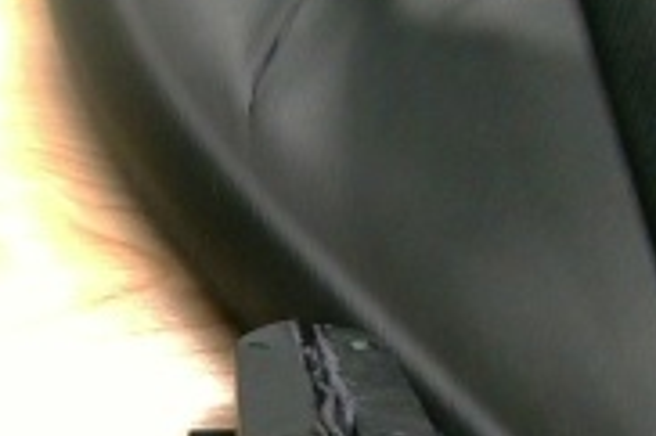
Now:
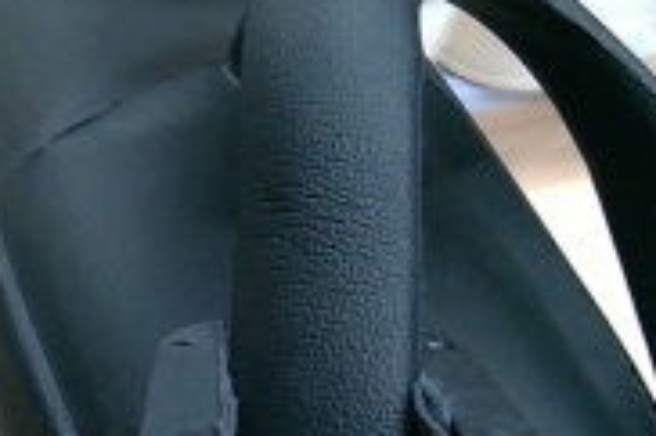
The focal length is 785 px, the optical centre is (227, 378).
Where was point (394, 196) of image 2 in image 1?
moved
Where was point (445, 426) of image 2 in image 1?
on the gripper
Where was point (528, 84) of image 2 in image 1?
out of view
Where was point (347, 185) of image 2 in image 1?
moved
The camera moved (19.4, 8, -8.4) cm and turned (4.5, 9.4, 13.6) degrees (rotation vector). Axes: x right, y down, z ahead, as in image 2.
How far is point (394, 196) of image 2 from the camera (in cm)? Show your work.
Match in image 1: it moved, so can't triangulate
Depth by eye ≈ 8.9 cm
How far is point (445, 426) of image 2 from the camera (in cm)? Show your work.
Match in image 1: it moves with the camera, so can't triangulate
Depth by eye ≈ 8.2 cm
